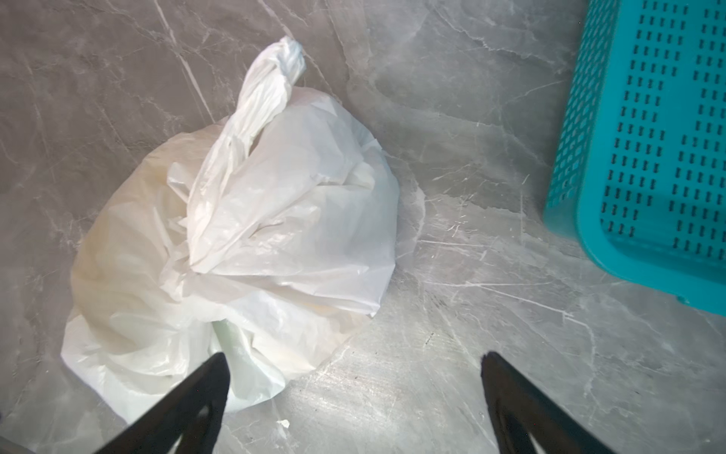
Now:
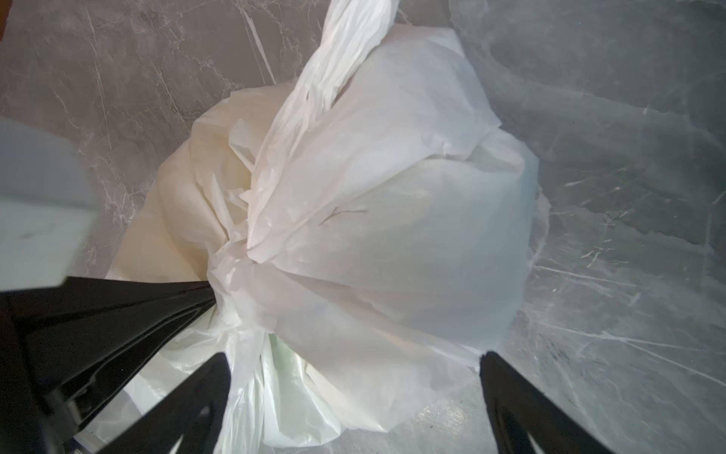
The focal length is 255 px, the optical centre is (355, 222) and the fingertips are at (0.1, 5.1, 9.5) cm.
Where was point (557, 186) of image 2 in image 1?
[428, 181]
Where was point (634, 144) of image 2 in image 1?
[473, 147]
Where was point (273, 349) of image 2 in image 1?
[219, 337]
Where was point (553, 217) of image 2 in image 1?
[427, 203]
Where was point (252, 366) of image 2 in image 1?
[204, 353]
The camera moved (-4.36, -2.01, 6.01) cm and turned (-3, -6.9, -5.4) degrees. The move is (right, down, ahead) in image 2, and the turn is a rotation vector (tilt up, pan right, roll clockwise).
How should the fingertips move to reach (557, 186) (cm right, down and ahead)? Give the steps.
Same point in image 1: (428, 181)
Lens distortion: small
With the camera's turn undone = (428, 181) rotated by (3, 6.9, 5.4) degrees = (468, 174)
Shift in x = 468 - 557 = -89 px
Pixels from centre = 468 - 355 = 113 px
Depth = (focal length * move right - pixels from centre * move ahead) / shift = (255 * (-4.36) - 113 * 6.01) / (-89) = (-1111.8 - 679.13) / (-89) = -1790.93 / (-89) = 20.1 cm
Right of the camera ≈ 16.0 cm
Down from the camera ≈ -2.7 cm
From the fingertips = (right, down, depth) - fingertips = (16.0, -2.7, 20.1) - (0.1, 5.1, 9.5) = (15.9, -7.8, 10.6) cm
Between the fingers? no
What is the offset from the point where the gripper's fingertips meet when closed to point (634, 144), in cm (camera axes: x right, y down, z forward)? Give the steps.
Same point in image 1: (473, 147)
Lens distortion: small
With the camera's turn undone = (473, 147) rotated by (3, 6.9, 5.4) degrees = (523, 141)
Shift in x = 523 - 634 = -111 px
Pixels from centre = 523 - 355 = 168 px
Depth = (focal length * move right - pixels from centre * move ahead) / shift = (255 * (-4.36) - 168 * 6.01) / (-111) = (-1111.8 - 1009.68) / (-111) = -2121.48 / (-111) = 19.1 cm
Right of the camera ≈ 21.1 cm
Down from the camera ≈ -5.5 cm
From the fingertips = (right, down, depth) - fingertips = (21.1, -5.5, 19.1) - (0.1, 5.1, 9.5) = (21.0, -10.6, 9.6) cm
Between the fingers? no
